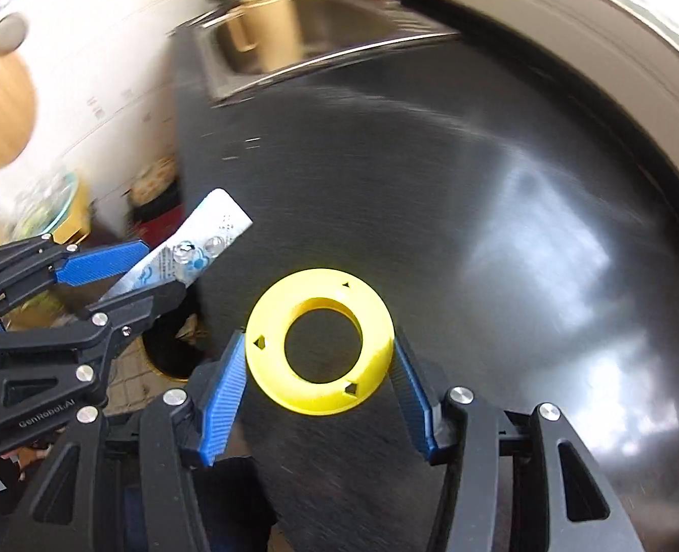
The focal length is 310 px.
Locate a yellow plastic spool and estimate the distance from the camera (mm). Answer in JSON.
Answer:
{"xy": [317, 400], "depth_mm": 110}

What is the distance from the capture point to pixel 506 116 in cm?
28.0

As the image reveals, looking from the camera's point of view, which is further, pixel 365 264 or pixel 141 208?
pixel 141 208

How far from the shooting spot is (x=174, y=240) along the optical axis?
16.5 cm

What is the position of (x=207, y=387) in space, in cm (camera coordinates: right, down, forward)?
(-3.9, 3.4, 8.3)

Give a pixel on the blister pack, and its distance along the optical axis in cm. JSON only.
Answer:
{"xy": [211, 228], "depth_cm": 17.0}

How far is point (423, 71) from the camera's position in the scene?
32.8cm

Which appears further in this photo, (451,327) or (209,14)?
(209,14)

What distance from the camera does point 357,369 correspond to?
113mm

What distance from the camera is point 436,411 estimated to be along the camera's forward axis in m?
0.077

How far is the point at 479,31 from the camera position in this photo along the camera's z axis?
0.374m

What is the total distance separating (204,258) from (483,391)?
0.632ft

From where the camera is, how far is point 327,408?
0.110 m

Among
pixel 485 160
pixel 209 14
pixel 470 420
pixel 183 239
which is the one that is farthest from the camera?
pixel 209 14

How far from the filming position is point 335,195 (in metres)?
0.255

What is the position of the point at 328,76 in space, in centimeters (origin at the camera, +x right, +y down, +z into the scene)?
(-1.1, -25.3, 33.9)

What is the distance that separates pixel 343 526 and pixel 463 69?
49.7 cm

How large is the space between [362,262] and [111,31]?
1.053m

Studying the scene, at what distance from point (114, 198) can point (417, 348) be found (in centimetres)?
136.3
